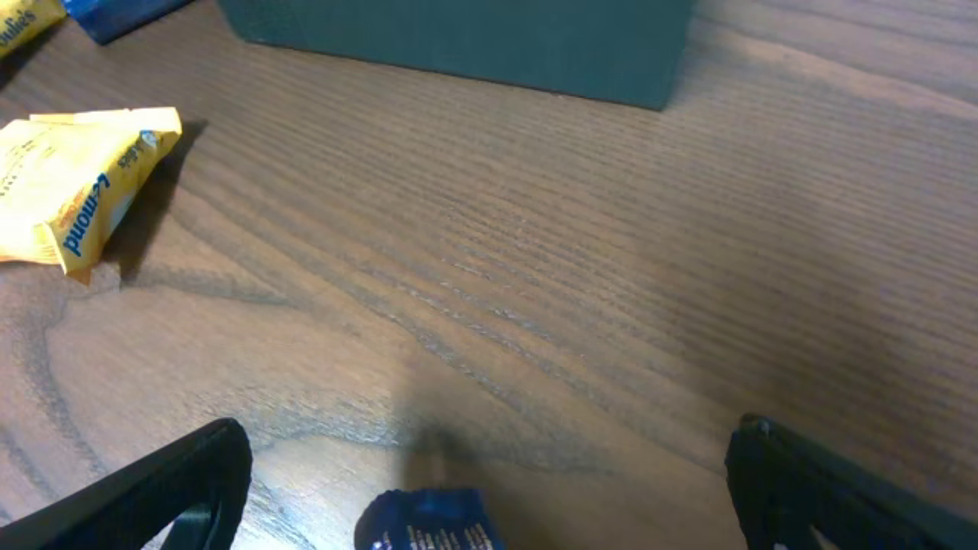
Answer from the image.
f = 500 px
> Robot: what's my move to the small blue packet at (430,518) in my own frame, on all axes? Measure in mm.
It's 13 millimetres left, 32 millimetres down and 12 millimetres forward.
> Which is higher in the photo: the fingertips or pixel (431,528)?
The fingertips are higher in the photo.
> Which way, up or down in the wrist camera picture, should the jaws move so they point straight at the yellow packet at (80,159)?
It's up.
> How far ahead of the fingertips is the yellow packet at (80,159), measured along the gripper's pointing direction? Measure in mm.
The yellow packet at (80,159): 103 millimetres.
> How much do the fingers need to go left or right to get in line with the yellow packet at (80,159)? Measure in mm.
Around 145 millimetres left.
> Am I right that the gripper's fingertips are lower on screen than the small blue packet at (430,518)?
No.
